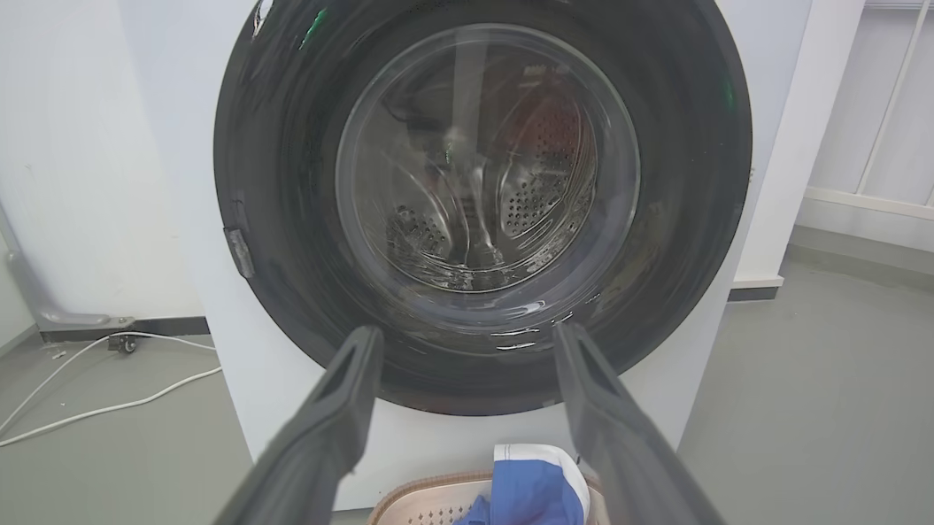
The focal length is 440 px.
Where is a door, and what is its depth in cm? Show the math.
Pixel: (279, 222)
Edges: (219, 208), (741, 208)
Size in the image = 741 - 219 = 522 px
Physical size ~ 48.6 cm
Depth = focal length * physical size / size in the image = 440 * 48.6 / 522 = 41.0 cm
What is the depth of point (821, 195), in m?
1.564
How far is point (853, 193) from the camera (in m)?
1.518
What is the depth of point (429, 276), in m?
0.509
